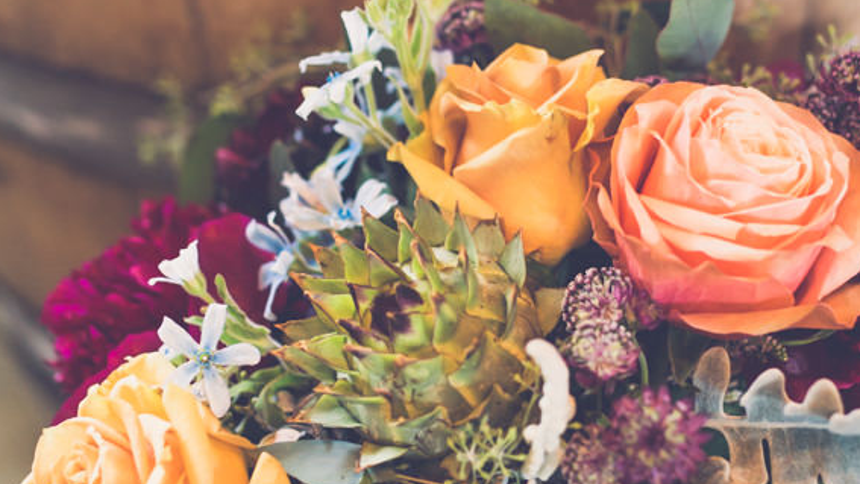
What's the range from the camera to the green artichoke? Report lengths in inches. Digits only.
19.6
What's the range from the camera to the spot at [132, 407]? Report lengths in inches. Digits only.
19.9
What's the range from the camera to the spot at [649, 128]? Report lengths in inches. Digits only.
20.6
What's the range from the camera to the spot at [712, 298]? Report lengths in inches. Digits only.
20.2
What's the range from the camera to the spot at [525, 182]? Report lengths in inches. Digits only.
20.8
